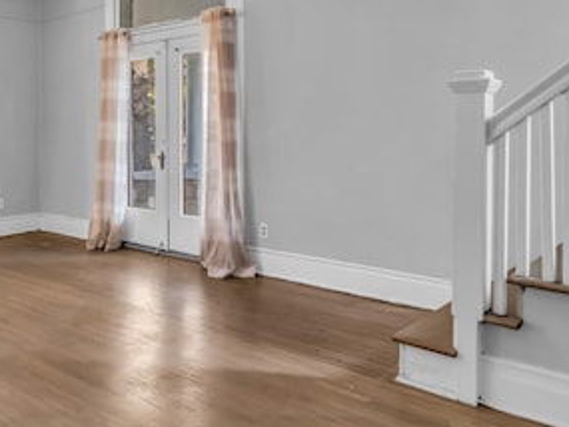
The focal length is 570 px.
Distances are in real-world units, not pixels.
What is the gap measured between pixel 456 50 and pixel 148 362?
257 centimetres

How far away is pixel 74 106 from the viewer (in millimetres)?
5932

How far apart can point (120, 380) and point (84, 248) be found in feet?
10.1

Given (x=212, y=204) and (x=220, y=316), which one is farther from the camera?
(x=212, y=204)

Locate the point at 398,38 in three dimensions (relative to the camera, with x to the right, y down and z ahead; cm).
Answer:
(74, -117, 382)

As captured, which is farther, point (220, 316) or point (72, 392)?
point (220, 316)

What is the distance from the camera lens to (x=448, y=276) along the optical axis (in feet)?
12.6

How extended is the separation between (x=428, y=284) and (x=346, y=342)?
0.82 metres

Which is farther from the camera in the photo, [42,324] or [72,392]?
[42,324]

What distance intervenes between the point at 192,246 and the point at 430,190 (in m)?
2.28

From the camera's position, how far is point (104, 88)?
531 cm

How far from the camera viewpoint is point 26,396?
2575mm

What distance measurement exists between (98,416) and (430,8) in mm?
3005

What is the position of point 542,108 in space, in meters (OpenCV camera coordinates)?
(1.04, -0.45, 2.50)

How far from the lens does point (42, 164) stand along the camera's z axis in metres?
6.33

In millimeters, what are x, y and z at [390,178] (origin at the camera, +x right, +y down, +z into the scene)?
(679, -254, 3976)

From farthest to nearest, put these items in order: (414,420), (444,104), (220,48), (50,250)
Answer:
(50,250) → (220,48) → (444,104) → (414,420)

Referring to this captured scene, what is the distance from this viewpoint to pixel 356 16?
3974 mm

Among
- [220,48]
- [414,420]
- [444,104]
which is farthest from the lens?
[220,48]

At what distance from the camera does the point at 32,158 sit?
6269 mm

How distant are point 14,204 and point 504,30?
5176 mm

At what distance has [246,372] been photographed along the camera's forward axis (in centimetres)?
295

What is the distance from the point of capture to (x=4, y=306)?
3.76m
